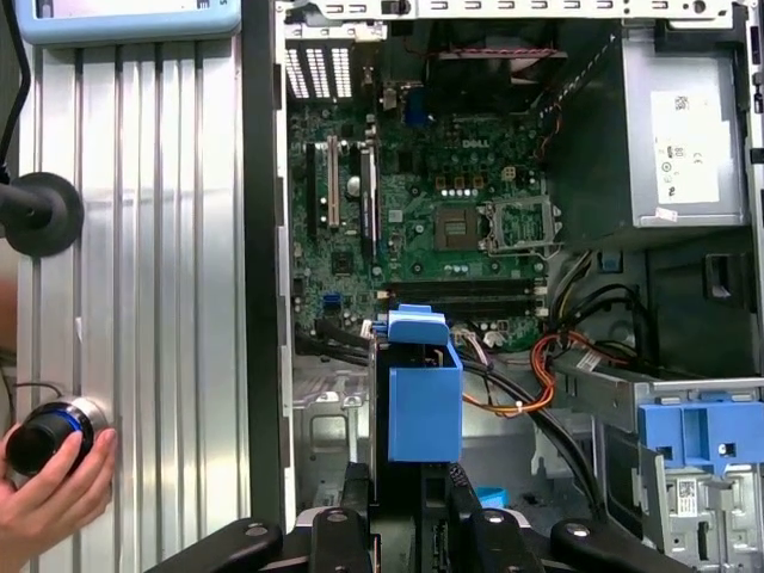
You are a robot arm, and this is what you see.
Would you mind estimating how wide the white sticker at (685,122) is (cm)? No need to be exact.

Approximately 4 centimetres.

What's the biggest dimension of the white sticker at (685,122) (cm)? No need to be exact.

Approximately 8 centimetres.

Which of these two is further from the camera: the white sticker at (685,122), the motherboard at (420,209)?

The motherboard.

